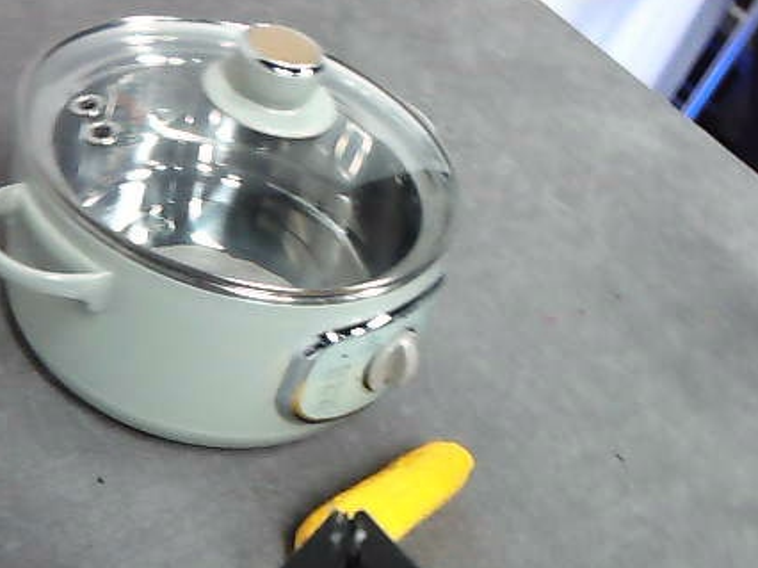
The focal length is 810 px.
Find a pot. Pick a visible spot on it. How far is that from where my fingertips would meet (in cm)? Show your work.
Where the fingertips would meet: pixel (347, 538), depth ≈ 13.3 cm
Pot: pixel (221, 221), depth ≈ 55.6 cm
Ahead = object depth − fingertip depth = 55.6 − 13.3 = 42.3 cm
Right of the fingertips ≈ -8.7 cm
Down from the fingertips ≈ -13.3 cm
Straight-line distance = √(ahead² + right² + down²) = √(42.3² + (-8.7)² + (-13.3)²) = 45.2 cm
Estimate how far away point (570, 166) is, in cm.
82.2
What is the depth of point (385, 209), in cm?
51.5
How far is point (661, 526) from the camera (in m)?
0.53
